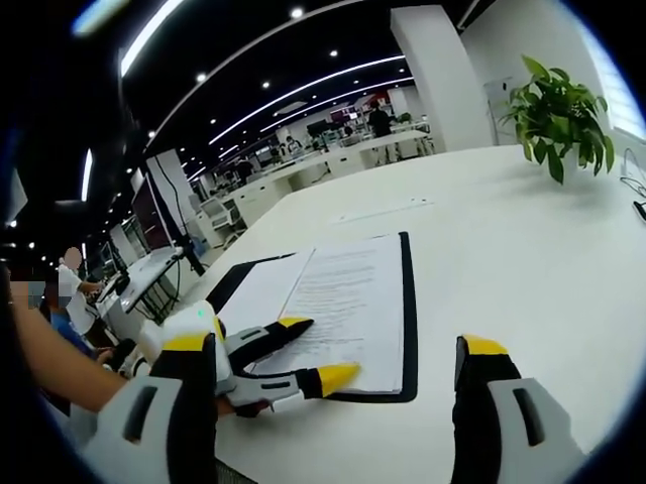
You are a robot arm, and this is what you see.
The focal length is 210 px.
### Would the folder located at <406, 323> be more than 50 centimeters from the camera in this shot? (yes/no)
No

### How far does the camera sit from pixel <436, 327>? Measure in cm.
21.1 centimeters.

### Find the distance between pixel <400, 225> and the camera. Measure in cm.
It's 44.2 centimeters away.

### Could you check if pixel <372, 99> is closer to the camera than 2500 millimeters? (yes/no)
No

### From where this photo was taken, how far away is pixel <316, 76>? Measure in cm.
Somewhere near 383.5 centimeters.

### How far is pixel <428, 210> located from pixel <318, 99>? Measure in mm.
Close to 6486 millimeters.

